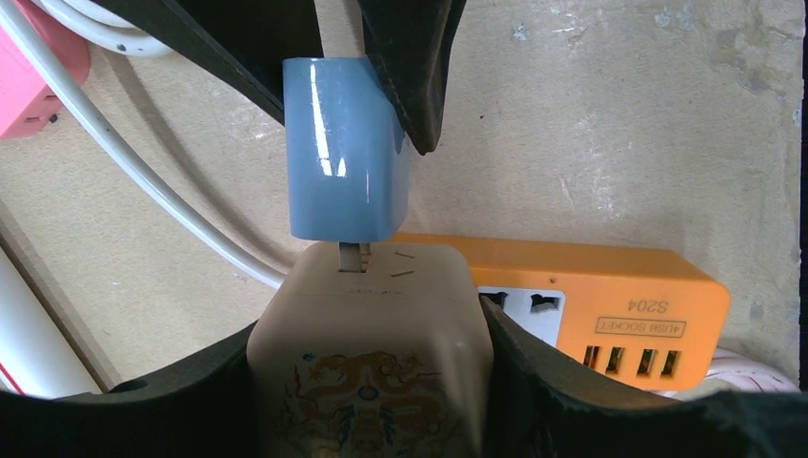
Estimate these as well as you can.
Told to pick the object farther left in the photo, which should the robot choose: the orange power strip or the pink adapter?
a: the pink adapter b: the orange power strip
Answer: a
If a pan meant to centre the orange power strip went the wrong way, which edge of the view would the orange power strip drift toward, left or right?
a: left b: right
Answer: b
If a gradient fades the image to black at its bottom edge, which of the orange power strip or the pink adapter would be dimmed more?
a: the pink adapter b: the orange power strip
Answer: b
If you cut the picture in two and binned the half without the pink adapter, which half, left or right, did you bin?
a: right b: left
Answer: a
